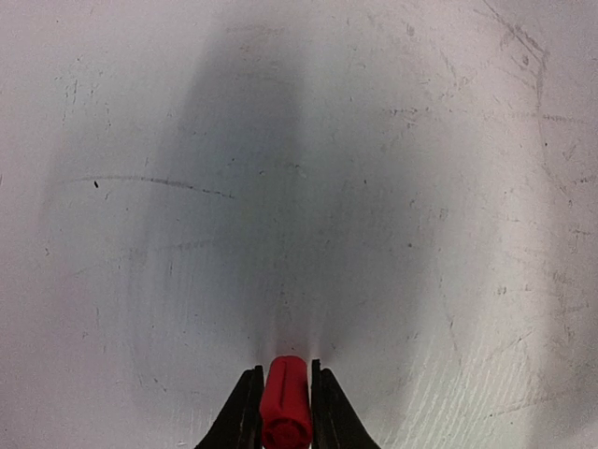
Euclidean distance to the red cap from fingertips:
1in
